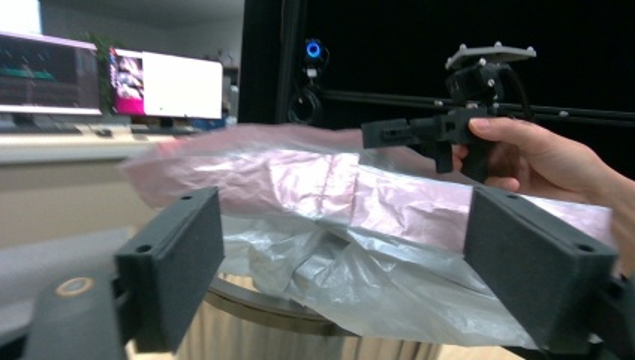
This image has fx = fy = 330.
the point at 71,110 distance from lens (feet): 5
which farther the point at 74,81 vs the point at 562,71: point at 74,81
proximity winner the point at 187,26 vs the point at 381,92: point at 381,92
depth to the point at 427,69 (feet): 4
